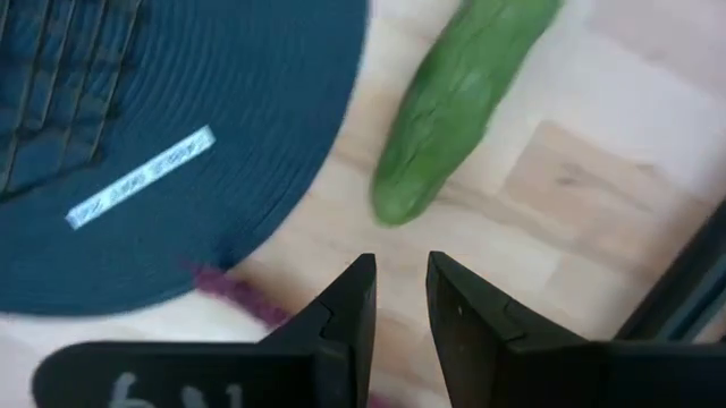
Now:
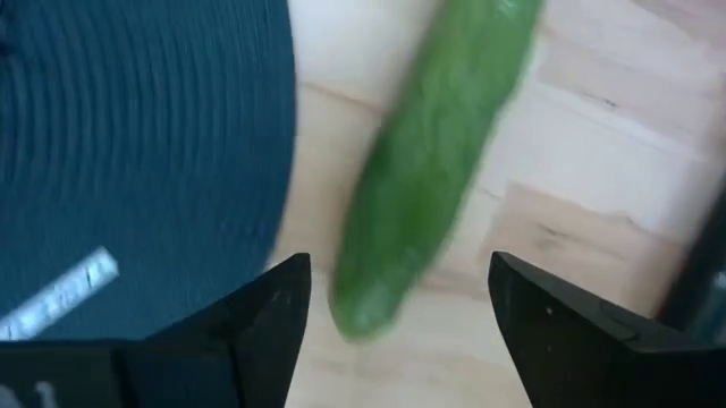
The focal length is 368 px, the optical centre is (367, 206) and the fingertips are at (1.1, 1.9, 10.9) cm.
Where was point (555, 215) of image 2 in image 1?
[581, 157]
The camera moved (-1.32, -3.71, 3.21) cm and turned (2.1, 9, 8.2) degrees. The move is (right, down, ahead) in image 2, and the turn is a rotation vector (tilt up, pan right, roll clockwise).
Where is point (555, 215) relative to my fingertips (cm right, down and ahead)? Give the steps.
In image 1: (581, 157)
Lens distortion: small
Without the rotation = (581, 157) rotated by (-2.1, -9, -8.2) degrees = (502, 150)
Parallax in y = 150 - 215 = -65 px
Pixels from centre = 150 - 206 = -56 px
Depth = (focal length * move down - pixels from centre * move ahead) / parallax = (368 * (-3.71) - (-56) * 3.21) / (-65) = (-1365.28 - (-179.76)) / (-65) = -1185.52 / (-65) = 18.2 cm
Right of the camera = (x - centre x) * depth / focal length = (555 - 367) * 18.2 / 368 = 9.3 cm
Down from the camera = (y - centre y) * depth / focal length = (215 - 206) * 18.2 / 368 = 0.4 cm
From the fingertips = (right, down, depth) - fingertips = (9.3, 0.4, 18.2) - (1.1, 1.9, 10.9) = (8.2, -1.5, 7.3) cm
Is that point where the fingertips would close? no
